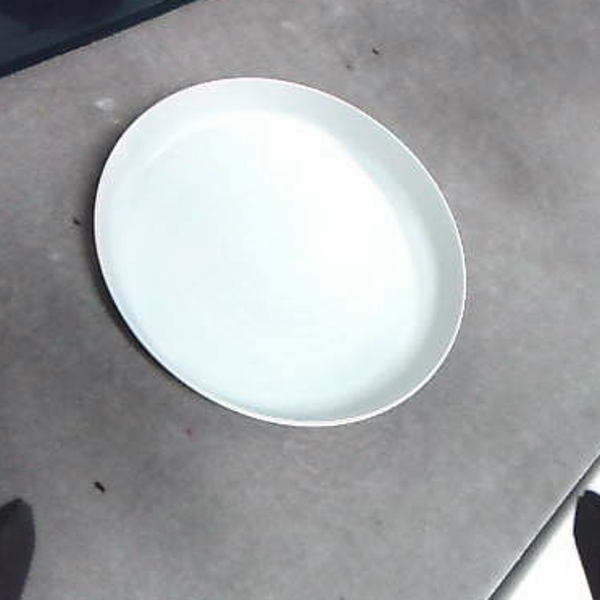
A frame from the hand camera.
How far in the gripper's pointing direction does the plate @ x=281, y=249 lie beyond the fingertips? around 0.256 m
Is the plate on the gripper's right or left side? left
